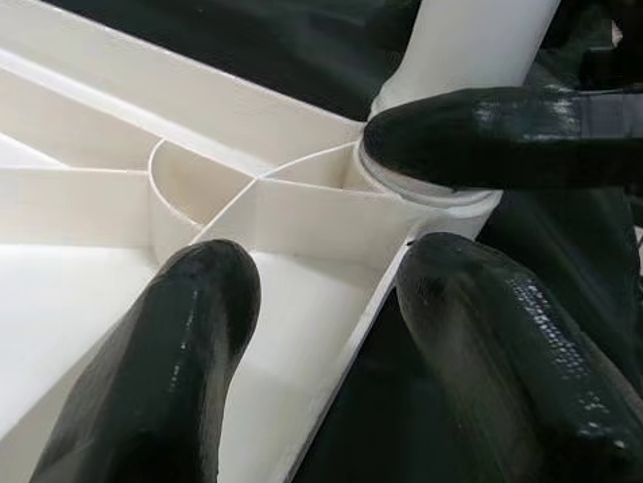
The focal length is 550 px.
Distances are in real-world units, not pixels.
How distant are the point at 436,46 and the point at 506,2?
0.022 metres

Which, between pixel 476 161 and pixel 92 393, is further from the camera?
pixel 476 161

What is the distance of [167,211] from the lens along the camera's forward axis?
0.181 m

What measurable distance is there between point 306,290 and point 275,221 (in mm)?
25

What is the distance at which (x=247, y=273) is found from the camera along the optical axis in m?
0.089

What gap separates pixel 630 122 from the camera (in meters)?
0.140

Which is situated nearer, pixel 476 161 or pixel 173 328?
pixel 173 328

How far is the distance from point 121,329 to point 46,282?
5.08 inches

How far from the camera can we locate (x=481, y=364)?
0.070 meters

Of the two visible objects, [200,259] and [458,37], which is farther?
[458,37]

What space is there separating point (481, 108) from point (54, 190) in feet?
0.437

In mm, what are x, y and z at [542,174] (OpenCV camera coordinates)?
(57, -17, 148)

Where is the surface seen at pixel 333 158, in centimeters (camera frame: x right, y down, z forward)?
(0.4, -2.9, 19.3)

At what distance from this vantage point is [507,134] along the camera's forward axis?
0.144 meters

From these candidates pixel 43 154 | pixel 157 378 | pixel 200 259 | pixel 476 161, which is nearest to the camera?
pixel 157 378

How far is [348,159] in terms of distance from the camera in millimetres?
193

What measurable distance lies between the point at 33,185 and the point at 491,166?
0.140 m

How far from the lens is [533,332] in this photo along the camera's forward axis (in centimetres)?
6.7

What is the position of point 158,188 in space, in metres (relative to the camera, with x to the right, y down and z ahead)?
(-0.057, -0.019, 0.190)

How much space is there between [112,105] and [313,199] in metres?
0.105

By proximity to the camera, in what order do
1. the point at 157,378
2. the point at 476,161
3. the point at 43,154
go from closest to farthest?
the point at 157,378
the point at 476,161
the point at 43,154

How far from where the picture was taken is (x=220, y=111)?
0.218m

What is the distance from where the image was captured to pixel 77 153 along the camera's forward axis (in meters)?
0.227
